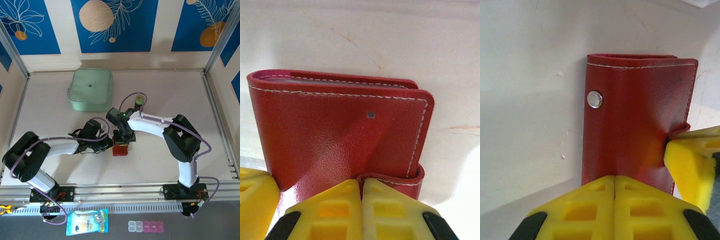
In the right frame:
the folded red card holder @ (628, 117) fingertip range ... 31 millimeters
